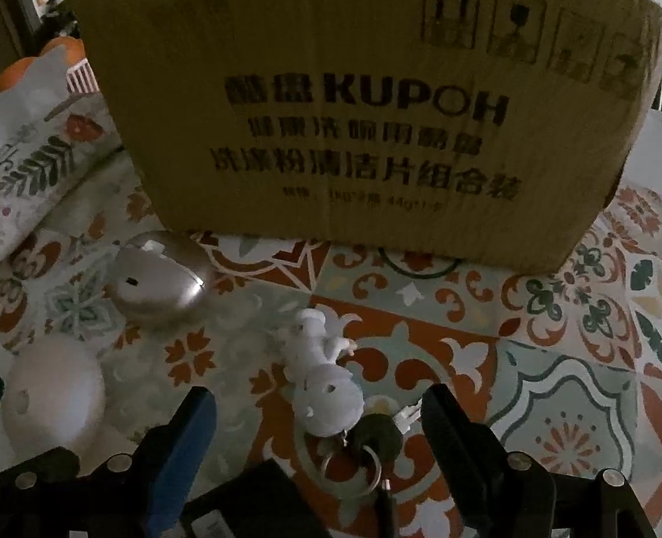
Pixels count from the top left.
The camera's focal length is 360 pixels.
Operator: Depth of the point at 271,237 from the viewer? [centimetres] A rough figure will do. Leave out the unit.
Robot: 20
Operator: the depth at the point at 464,321? [centimetres] A rough figure will do. Leave out the unit.
Robot: 16
Operator: I need to know which is nearer the camera, the point at 360,479 or the point at 598,308.
Robot: point at 360,479
Operator: The point at 60,405 to the point at 73,367, how far? [centimetres] A rough figure will do. Leave out the unit.
Robot: 2
Operator: Which has the larger depth value, the point at 61,112 or the point at 60,405?
Robot: point at 61,112
